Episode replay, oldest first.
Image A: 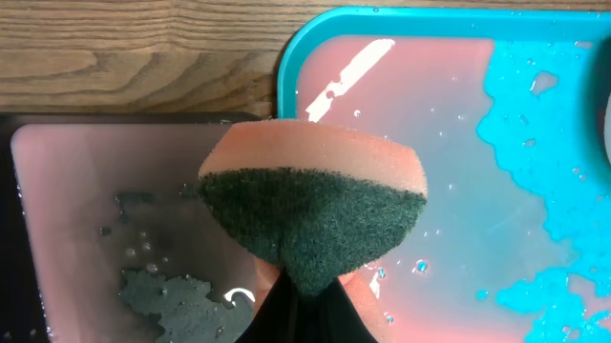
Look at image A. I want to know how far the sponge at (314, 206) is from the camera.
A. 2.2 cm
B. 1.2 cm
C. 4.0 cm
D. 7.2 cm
D
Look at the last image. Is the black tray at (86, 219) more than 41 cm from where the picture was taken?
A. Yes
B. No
B
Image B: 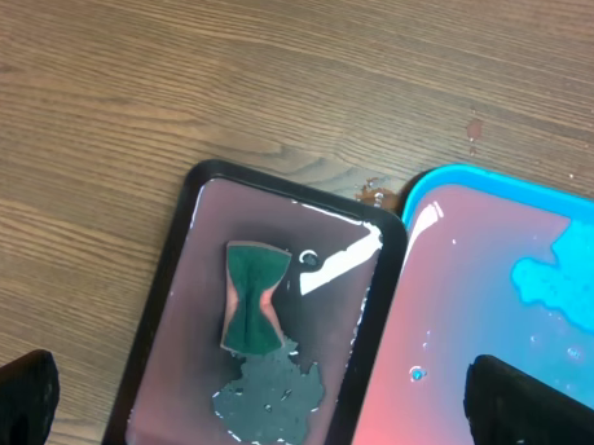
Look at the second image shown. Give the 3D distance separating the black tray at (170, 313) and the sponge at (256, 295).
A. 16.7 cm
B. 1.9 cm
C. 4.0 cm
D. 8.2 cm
D
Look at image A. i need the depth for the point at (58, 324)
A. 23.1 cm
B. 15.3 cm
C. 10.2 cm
A
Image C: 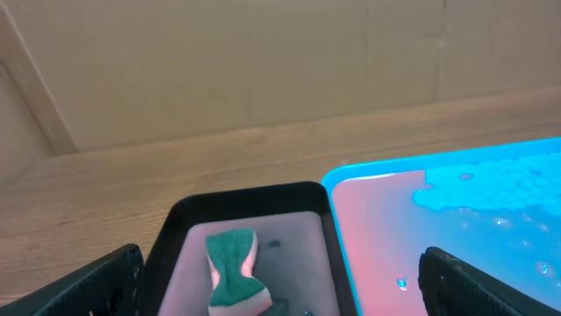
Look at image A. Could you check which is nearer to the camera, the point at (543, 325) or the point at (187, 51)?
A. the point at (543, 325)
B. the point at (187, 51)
B
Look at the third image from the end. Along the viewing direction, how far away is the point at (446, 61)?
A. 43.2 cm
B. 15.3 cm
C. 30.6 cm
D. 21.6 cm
D
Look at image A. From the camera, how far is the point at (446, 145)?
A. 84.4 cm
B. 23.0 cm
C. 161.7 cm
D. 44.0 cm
B
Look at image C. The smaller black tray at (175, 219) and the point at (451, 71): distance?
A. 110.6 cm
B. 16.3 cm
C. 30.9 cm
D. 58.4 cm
D
